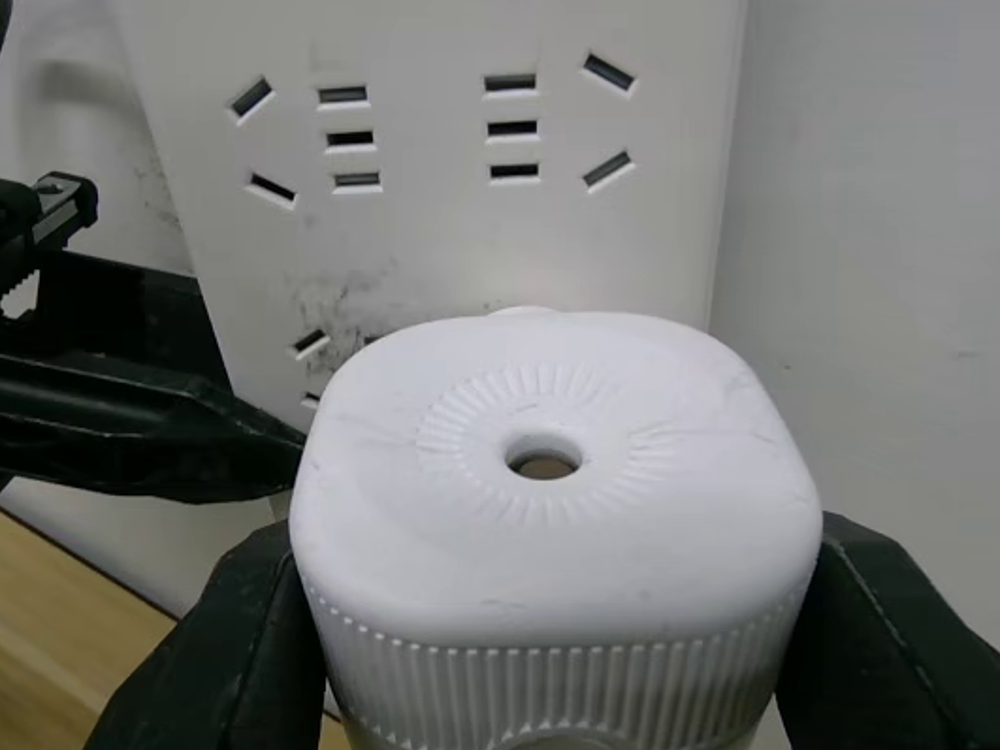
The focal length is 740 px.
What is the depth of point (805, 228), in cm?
13.7
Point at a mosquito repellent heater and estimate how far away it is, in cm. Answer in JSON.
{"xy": [552, 498], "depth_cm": 7.5}
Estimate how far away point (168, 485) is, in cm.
13.2
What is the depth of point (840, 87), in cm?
12.2
